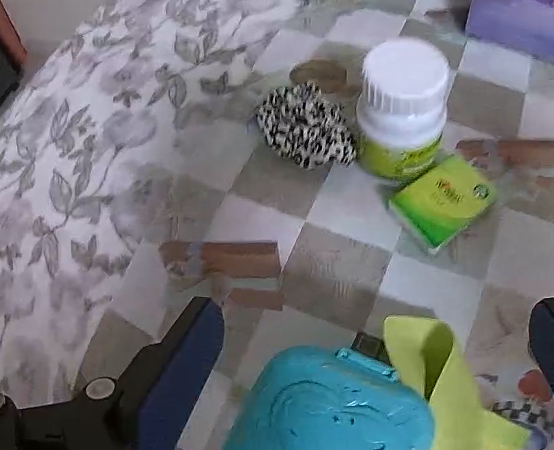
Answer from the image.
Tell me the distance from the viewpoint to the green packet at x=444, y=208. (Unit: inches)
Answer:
10.2 in
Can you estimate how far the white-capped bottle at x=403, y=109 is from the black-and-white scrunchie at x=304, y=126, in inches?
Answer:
3.7 in
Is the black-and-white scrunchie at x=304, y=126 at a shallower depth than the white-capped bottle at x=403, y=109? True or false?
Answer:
false
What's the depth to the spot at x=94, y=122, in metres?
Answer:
0.395 m
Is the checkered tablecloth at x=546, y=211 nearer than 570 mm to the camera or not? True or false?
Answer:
true
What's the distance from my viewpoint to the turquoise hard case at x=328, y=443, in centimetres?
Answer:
15.8 cm
